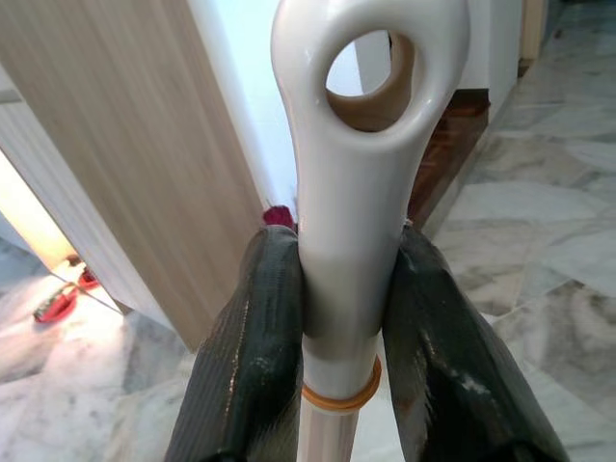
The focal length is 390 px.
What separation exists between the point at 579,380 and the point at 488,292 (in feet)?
0.930

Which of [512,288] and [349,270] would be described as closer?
[349,270]

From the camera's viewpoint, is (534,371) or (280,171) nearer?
(534,371)

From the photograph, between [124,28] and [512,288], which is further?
[512,288]

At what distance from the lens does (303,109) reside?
0.061 m

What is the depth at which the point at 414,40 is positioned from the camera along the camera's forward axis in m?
0.060

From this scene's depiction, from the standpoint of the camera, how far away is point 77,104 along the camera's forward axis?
2.649ft

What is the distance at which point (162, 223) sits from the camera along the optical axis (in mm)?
982

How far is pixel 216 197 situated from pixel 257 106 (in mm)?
277

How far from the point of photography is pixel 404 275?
0.250ft

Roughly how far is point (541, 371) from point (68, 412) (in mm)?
1204

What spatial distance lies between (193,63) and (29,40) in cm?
33.9

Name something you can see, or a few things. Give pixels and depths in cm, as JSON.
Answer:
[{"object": "white broom handle", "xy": [359, 181], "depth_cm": 6.4}]

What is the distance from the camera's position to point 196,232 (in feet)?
3.500

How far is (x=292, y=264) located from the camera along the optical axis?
74mm

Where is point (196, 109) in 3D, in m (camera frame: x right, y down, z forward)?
(-0.288, -0.313, 1.003)

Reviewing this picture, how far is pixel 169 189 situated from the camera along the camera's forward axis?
3.217 feet

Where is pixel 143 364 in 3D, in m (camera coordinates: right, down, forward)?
(-0.484, 0.390, 1.145)
